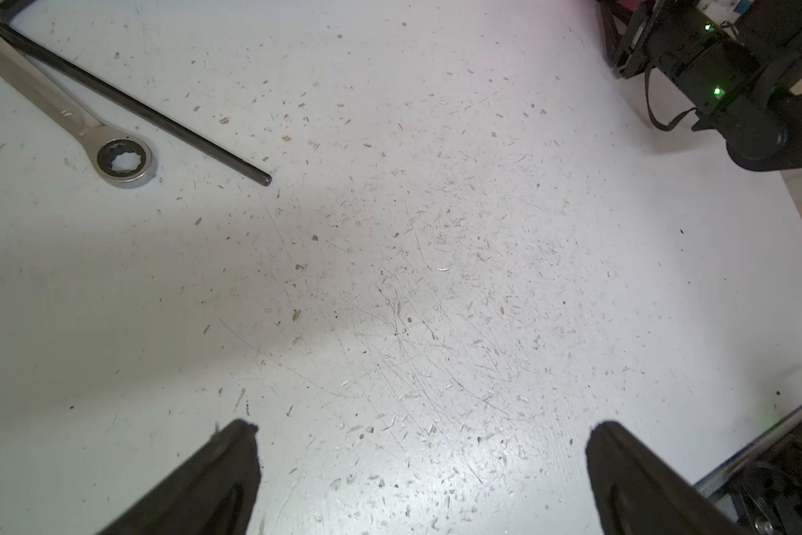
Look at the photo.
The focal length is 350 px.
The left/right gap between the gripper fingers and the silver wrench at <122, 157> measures 20.6 centimeters to the left.
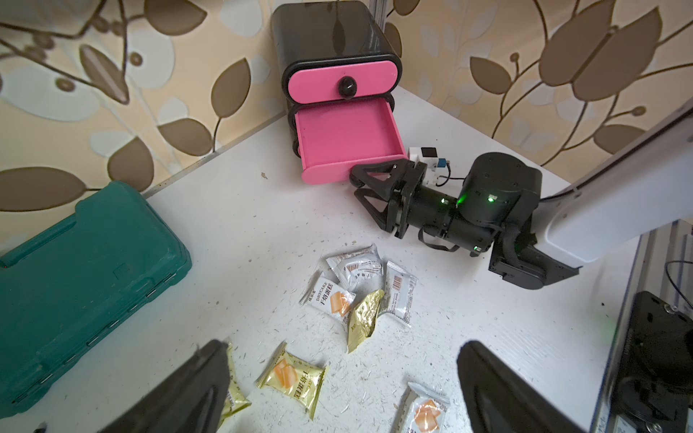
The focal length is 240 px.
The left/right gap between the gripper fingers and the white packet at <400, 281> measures 8.4 centimeters to the right.
